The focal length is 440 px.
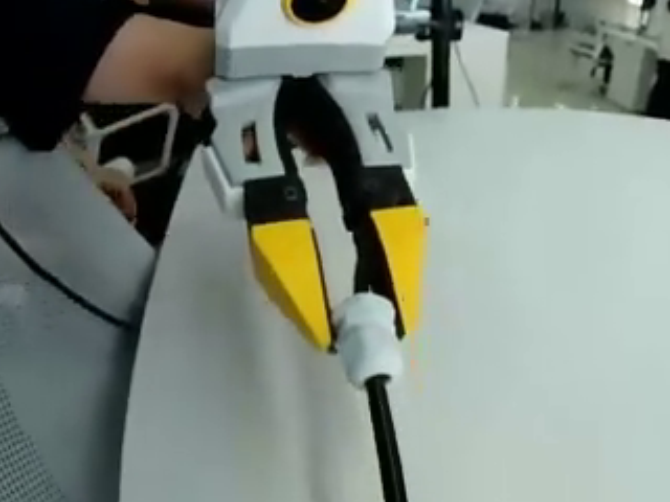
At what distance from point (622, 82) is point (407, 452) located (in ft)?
12.763

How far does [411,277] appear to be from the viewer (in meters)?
0.160

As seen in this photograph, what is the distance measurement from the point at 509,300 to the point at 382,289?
0.146 meters

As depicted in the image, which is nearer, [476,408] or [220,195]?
[220,195]

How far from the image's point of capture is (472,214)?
14.38 inches

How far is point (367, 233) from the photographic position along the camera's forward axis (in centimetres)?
17.2

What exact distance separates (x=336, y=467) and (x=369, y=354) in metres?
0.085

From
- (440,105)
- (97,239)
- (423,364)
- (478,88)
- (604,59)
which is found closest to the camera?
(423,364)

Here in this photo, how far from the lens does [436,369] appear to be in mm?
230

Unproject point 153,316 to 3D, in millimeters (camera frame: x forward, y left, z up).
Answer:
(296, 130, -41)

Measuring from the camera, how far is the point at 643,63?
2627 millimetres

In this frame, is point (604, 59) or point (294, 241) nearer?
point (294, 241)

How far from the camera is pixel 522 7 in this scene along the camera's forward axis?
4444 millimetres

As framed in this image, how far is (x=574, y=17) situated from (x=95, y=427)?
5.532 meters

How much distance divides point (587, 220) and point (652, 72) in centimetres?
347.3

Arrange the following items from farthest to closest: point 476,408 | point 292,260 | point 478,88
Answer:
point 478,88 > point 476,408 > point 292,260

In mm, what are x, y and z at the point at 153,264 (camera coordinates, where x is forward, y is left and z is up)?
(364, 157, -6)

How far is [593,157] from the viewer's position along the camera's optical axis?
479 millimetres

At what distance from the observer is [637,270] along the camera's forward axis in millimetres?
288

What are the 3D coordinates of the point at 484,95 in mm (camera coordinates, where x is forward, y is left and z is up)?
(1827, -634, 725)

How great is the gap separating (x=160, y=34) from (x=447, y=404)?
0.932 ft

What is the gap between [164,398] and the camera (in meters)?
0.232

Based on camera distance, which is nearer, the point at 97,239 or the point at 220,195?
the point at 220,195
